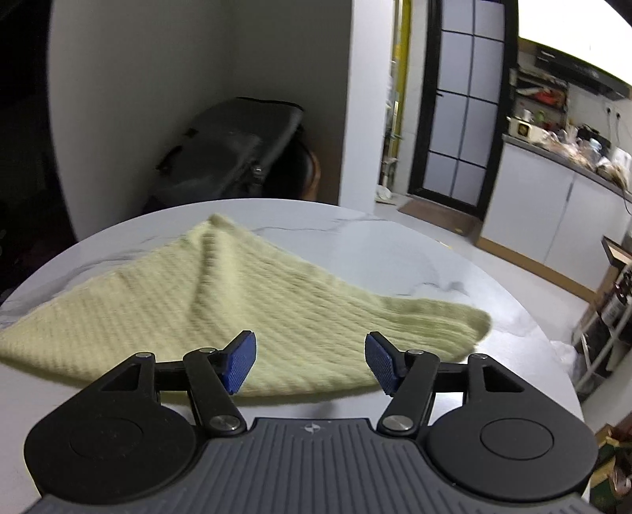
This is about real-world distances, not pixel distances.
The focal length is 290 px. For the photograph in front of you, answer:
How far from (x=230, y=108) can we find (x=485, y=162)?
78.49 inches

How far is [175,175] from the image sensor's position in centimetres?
69.4

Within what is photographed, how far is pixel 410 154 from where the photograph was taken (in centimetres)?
221.0

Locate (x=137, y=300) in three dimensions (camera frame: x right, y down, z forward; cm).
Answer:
(-15.2, 2.8, 22.0)

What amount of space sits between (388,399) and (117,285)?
9.90 inches

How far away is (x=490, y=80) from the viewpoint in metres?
1.545

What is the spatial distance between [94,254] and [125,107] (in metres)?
0.612

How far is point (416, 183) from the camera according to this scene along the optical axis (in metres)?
2.355

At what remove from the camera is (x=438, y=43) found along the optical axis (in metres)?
1.614

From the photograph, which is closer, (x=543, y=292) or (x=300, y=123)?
(x=300, y=123)

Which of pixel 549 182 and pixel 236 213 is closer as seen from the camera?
pixel 236 213

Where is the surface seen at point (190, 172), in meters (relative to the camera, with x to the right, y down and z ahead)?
(-0.314, -0.244, 0.679)

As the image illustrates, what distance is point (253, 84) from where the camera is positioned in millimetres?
777

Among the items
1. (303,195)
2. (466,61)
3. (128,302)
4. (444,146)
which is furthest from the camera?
(444,146)

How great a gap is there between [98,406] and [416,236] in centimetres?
34.7

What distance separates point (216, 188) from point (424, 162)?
2.081 m

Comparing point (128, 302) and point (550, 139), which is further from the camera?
point (550, 139)

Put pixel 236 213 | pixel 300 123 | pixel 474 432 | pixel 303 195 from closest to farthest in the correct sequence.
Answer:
pixel 474 432
pixel 236 213
pixel 303 195
pixel 300 123

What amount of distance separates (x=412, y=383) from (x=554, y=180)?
1845 mm

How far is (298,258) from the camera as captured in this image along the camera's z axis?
0.281 metres

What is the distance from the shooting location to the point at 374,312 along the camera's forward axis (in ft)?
0.732

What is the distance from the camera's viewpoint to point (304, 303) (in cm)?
23.0

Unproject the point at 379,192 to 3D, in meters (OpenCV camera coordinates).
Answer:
(0.529, -0.608, 2.269)
